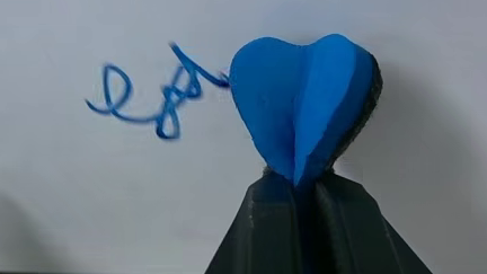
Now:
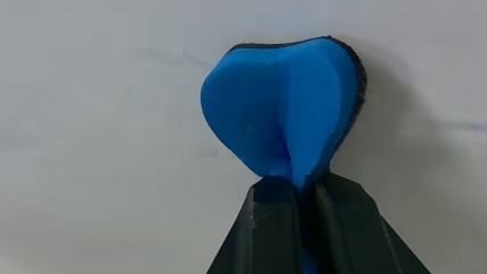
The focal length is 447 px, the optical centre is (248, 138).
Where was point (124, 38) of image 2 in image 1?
[160, 16]
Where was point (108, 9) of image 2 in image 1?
out of view
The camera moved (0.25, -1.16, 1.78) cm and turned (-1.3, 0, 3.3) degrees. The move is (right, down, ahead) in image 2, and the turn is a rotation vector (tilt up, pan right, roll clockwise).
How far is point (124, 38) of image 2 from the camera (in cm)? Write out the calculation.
Same point in image 1: (160, 16)
Lens distortion: small
Corrected for the turn = (160, 16) rotated by (1.3, 0, -3.3) degrees = (152, 10)
Shift in x = 152 - 124 = 28 px
Pixels from centre = 152 - 248 = -96 px
Depth = (focal length * move right - pixels from centre * move ahead) / shift = (447 * 0.25 - (-96) * 1.78) / 28 = (111.75 - (-170.88)) / 28 = 282.63 / 28 = 10.1 cm
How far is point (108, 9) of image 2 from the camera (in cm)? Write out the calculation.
Same point in image 1: out of view, so can't triangulate
Depth by eye ≈ 9.8 cm
